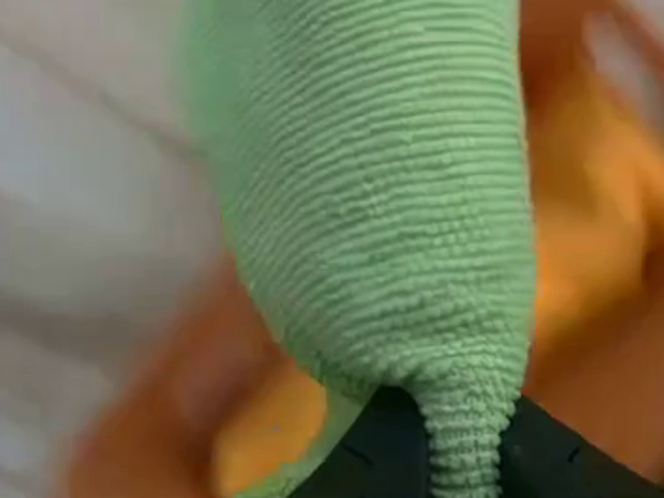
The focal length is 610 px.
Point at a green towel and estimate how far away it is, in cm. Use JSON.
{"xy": [356, 94], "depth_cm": 8.5}
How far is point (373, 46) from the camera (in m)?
0.08
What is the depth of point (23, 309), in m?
0.21
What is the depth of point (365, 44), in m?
0.08
